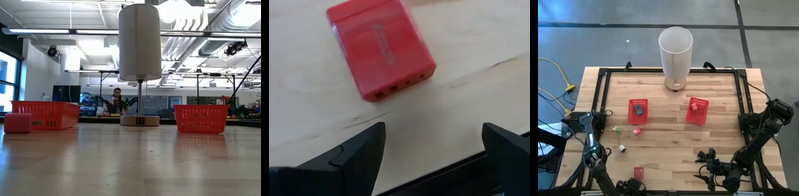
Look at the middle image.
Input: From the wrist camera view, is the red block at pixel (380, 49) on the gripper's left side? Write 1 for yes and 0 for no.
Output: 1
